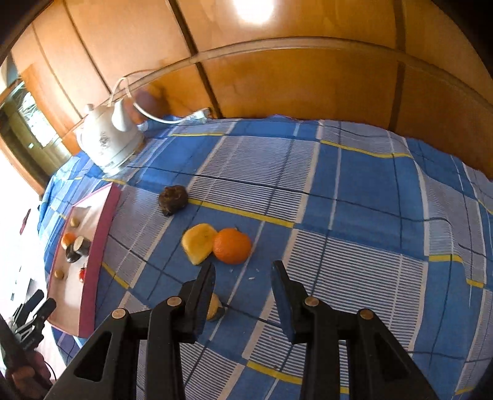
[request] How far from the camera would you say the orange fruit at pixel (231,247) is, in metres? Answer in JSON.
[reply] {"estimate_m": 0.181}
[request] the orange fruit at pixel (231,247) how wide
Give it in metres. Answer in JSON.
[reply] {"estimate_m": 0.039}
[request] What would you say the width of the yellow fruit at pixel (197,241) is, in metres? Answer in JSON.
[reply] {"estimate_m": 0.043}
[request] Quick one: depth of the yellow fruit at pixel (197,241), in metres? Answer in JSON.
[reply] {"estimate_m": 0.201}
